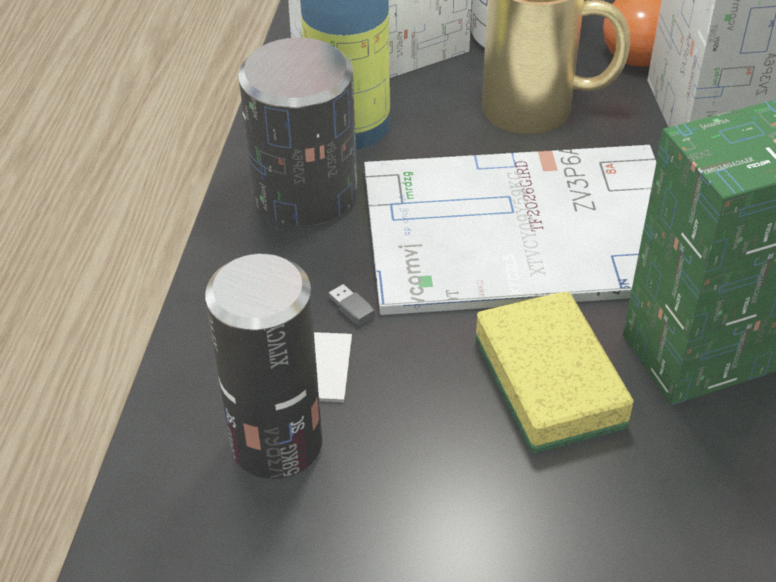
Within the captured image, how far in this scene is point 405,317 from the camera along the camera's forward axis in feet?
2.542

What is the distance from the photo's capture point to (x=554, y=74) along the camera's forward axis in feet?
2.853

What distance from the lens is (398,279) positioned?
2.578ft

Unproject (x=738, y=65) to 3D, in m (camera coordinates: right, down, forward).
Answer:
(0.240, -0.155, 0.828)

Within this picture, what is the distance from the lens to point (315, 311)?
0.779 meters

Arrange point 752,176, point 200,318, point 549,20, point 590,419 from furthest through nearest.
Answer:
1. point 549,20
2. point 200,318
3. point 590,419
4. point 752,176

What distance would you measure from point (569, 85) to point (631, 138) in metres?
0.062

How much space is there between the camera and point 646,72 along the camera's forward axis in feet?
3.141

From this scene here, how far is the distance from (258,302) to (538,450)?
0.199 m

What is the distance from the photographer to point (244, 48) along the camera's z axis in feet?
7.603

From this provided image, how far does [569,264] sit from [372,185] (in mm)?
153

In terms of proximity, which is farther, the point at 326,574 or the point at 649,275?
the point at 649,275

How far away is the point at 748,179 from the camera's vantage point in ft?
2.011

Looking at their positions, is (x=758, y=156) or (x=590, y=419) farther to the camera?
(x=590, y=419)

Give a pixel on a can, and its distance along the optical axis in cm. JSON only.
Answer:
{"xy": [300, 130], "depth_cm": 77.0}

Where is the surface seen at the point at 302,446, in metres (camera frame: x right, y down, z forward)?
(-0.047, 0.087, 0.671)

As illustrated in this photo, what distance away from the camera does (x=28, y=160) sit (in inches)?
82.27

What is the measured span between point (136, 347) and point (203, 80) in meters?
0.662

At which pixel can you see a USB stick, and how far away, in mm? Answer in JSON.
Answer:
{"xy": [352, 305], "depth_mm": 771}
